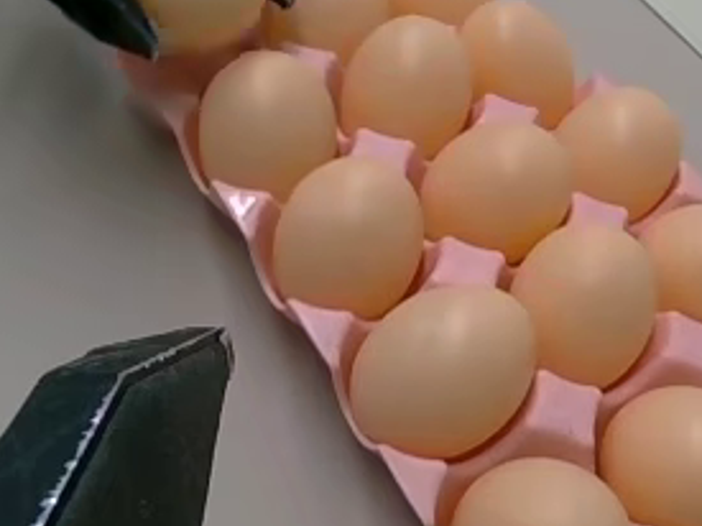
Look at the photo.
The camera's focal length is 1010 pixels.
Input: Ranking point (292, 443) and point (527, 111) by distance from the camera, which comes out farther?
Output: point (527, 111)
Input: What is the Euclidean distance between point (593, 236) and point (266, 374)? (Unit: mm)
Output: 96 mm
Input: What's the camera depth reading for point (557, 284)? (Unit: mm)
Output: 254 mm
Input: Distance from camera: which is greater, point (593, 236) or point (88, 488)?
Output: point (593, 236)
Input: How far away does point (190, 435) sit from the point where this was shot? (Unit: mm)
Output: 92 mm
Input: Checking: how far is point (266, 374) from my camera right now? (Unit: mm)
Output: 280 mm
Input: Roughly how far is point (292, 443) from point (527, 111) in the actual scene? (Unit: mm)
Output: 128 mm
